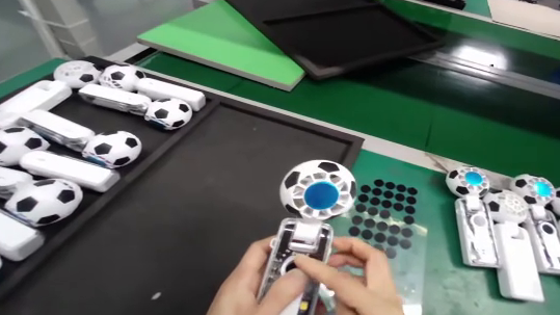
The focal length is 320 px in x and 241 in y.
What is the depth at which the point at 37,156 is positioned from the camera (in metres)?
0.49

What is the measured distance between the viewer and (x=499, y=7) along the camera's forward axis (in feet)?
3.22

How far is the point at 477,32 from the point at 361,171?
97.5cm

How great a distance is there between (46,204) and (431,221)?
1.596ft

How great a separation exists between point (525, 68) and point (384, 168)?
3.437 ft

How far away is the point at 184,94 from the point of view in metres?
0.56

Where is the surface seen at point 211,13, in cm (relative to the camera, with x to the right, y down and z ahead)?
(-17.6, -45.3, 74.1)

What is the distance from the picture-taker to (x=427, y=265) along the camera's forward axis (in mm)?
476

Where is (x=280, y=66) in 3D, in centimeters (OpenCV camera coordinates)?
(-0.3, -23.9, 64.1)

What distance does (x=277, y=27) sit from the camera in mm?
680

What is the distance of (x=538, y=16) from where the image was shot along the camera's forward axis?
0.95 metres

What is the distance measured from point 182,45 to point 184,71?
73 mm

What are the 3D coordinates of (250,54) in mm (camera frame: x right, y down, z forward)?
(-66, -276, 650)

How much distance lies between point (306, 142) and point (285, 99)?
0.14 m

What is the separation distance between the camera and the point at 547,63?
0.99 meters

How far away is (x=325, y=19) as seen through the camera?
0.70m

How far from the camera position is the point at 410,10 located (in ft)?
3.25
